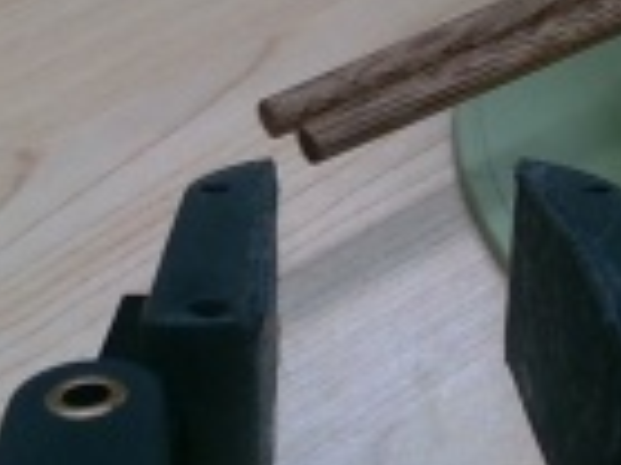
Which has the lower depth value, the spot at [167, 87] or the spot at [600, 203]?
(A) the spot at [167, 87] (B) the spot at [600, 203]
B
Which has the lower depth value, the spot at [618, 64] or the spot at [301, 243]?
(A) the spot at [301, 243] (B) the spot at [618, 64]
A
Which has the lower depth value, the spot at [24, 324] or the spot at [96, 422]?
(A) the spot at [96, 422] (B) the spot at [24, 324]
A
